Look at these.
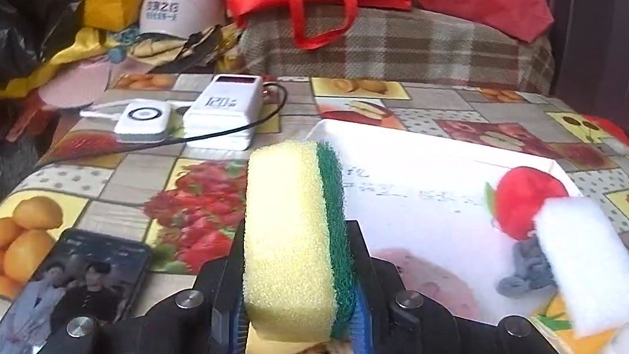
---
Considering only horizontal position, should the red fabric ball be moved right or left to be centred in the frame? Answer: Left
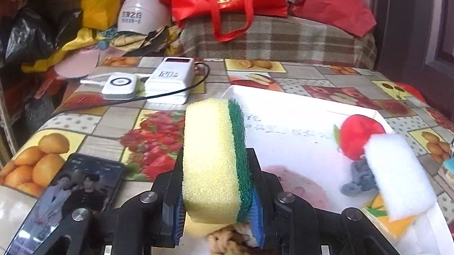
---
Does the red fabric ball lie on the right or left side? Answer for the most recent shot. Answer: Right
